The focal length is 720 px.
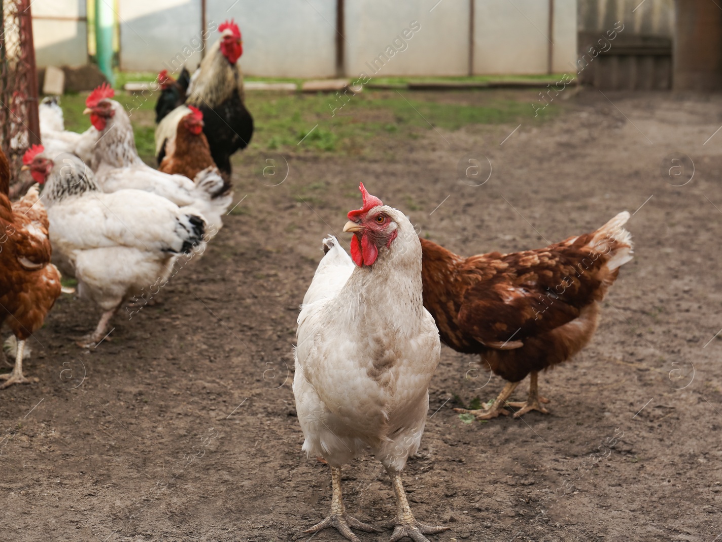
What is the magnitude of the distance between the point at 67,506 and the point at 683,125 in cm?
990

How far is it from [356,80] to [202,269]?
8737 mm

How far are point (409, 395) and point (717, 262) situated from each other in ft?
14.3

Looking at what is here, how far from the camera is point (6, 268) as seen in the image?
4.10 meters

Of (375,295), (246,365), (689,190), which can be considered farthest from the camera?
(689,190)

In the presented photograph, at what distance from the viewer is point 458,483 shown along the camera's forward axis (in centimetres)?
347

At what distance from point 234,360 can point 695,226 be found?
4.71 m

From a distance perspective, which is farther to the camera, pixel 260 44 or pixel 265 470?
pixel 260 44

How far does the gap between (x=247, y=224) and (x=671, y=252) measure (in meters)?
3.92

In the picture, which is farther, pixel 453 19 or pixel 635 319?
pixel 453 19

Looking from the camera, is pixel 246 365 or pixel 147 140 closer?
pixel 246 365

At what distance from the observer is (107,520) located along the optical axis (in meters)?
3.12

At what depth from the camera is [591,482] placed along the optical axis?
136 inches

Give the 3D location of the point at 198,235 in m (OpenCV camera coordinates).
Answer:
(-1.10, -0.24, 4.89)

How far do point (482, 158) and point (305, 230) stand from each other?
327cm

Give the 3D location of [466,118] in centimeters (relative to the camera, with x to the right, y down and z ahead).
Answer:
(162, -234, 1107)

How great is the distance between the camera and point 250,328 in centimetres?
507

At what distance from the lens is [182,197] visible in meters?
5.44

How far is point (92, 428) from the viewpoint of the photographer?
12.7 feet

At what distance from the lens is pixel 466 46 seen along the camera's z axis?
1497cm

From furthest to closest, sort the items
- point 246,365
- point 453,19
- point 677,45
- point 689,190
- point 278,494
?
point 453,19
point 677,45
point 689,190
point 246,365
point 278,494

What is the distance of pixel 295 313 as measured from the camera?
17.4 feet

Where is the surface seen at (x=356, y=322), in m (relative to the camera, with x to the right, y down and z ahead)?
(-0.02, 0.20, 2.73)
